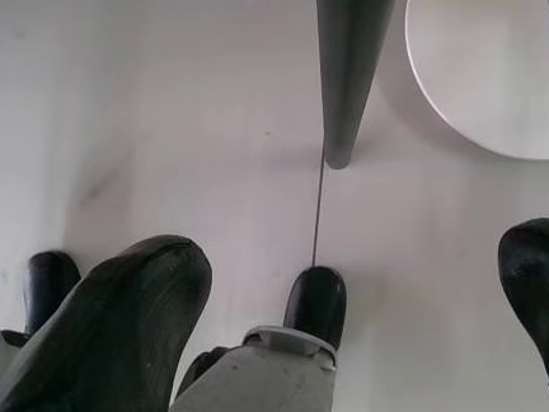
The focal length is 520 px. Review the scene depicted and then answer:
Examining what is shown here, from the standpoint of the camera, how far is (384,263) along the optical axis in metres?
0.636

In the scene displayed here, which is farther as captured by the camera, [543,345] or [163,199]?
[163,199]

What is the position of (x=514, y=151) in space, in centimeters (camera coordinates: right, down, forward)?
(27.7, -6.3, 57.5)

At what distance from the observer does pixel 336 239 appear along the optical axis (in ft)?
2.131

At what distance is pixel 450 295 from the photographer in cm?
61.8

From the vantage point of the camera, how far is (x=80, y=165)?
681 millimetres

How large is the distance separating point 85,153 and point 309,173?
292 millimetres

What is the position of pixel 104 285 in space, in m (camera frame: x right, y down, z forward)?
(-0.024, 0.011, 0.074)

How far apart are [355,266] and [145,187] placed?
285 millimetres

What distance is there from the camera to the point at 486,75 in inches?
23.17

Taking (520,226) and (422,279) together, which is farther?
(422,279)

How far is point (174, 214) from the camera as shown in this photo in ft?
2.166

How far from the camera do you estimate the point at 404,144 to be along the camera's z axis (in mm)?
635

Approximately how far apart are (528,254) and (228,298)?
57.0 cm

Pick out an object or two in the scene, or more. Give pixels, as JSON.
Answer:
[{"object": "black table leg", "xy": [350, 19]}]

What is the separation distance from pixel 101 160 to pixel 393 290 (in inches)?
16.09

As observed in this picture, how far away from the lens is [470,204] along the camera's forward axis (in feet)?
2.006

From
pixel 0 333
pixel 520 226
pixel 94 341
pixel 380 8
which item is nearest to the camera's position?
pixel 94 341
